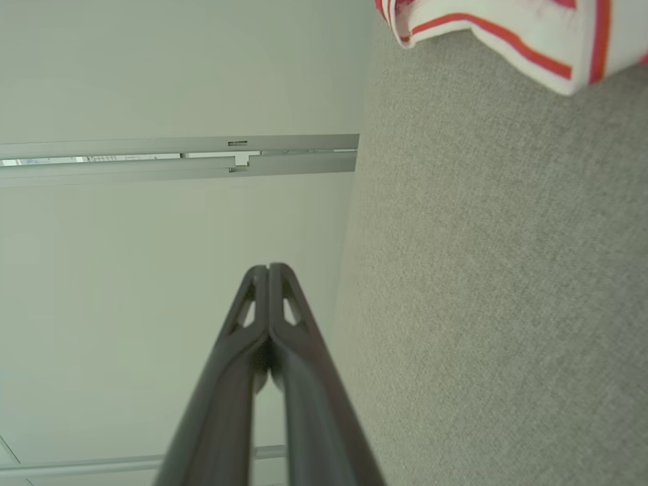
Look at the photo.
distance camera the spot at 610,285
14.8 cm, roughly.
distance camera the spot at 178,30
53.9 cm, roughly.
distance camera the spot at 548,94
16.7 cm, roughly.
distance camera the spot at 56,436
94.9 cm, roughly.
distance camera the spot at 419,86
26.0 cm, roughly.
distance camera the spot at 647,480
14.0 cm, roughly.
